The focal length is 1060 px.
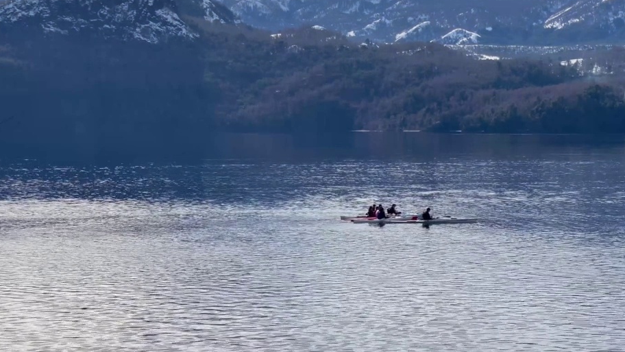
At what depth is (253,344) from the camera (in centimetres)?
6440

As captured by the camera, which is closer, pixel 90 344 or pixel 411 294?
pixel 90 344

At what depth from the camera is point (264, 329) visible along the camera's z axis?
68263mm

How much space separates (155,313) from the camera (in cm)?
7372

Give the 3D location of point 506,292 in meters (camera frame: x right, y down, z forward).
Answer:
(14.59, 8.78, 79.28)

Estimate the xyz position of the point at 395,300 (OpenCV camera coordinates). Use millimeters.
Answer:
(5990, 9051, 76642)

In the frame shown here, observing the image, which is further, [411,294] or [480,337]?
[411,294]

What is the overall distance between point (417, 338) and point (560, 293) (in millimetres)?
18325

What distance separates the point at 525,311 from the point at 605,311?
214 inches

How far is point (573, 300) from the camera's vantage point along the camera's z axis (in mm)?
76222

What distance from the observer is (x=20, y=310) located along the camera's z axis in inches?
2925

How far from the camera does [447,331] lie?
66959mm

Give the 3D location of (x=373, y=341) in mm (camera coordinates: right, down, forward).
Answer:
(3744, 10085, 64532)

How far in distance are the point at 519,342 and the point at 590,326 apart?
6.49 meters

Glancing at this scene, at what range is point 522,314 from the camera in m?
71.5

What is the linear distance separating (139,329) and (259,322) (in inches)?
307

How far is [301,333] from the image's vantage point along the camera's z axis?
219ft

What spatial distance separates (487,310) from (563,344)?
33.0 feet

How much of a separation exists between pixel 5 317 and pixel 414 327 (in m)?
27.5

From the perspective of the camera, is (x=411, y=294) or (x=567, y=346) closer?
(x=567, y=346)

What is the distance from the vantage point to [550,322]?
68.9 metres
